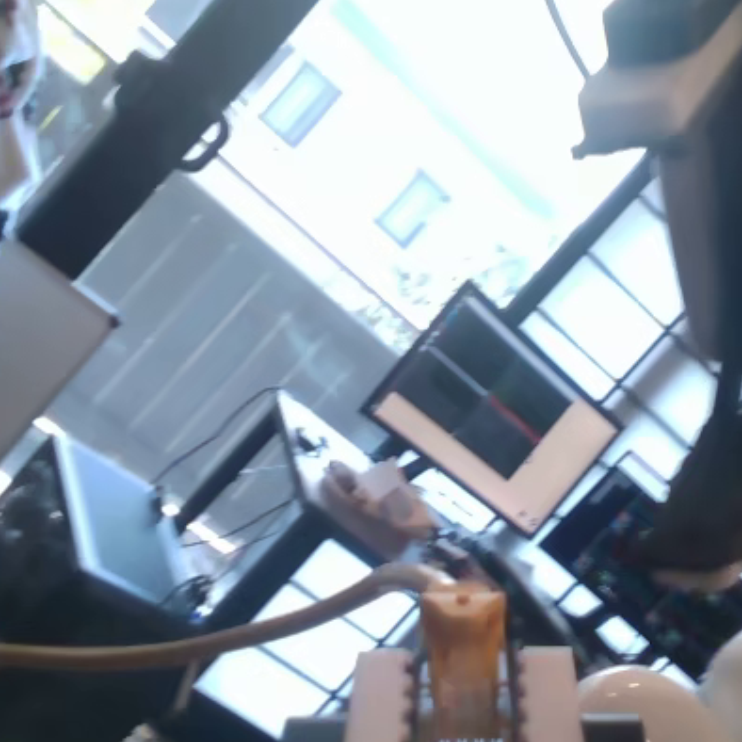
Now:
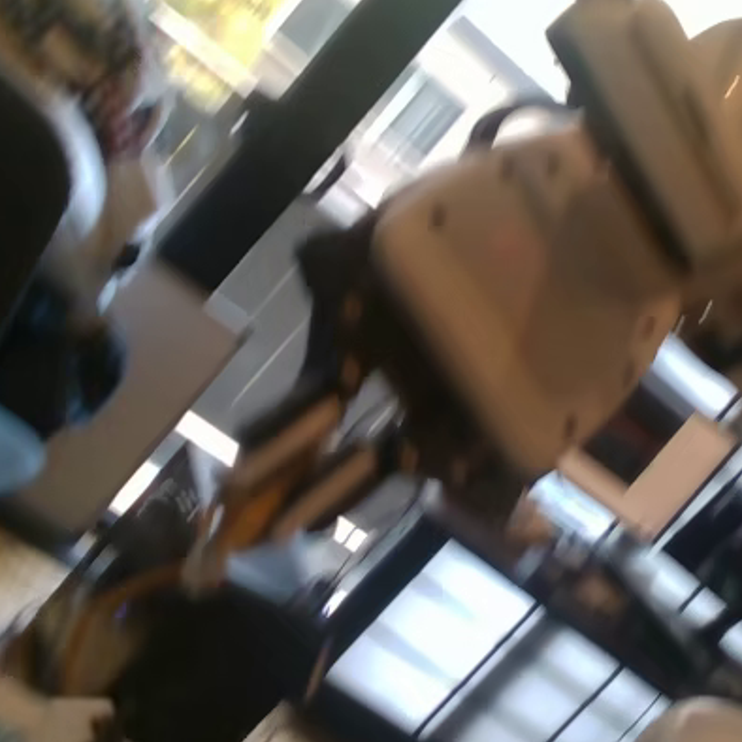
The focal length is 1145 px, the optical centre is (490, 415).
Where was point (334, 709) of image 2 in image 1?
[203, 722]
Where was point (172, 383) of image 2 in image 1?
[34, 372]
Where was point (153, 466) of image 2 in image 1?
[12, 465]
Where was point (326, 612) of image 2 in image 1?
[201, 614]
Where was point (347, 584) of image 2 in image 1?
[222, 586]
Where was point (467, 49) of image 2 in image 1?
[347, 31]
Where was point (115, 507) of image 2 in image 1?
out of view
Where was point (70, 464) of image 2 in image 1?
out of view
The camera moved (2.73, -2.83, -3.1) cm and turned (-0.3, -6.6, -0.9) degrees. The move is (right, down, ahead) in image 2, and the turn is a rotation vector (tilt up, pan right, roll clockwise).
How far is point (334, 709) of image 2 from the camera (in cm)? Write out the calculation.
In image 1: (203, 722)
Lens distortion: small
Corrected for the turn = (203, 722) rotated by (0.3, 6.6, 0.9) degrees = (336, 706)
Disparity in y = 706 - 709 = -3 px, too small to triangulate
Estimated depth ≈ 278.4 cm
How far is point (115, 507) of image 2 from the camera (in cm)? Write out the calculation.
In image 1: out of view, so can't triangulate
Estimated depth ≈ 228.7 cm
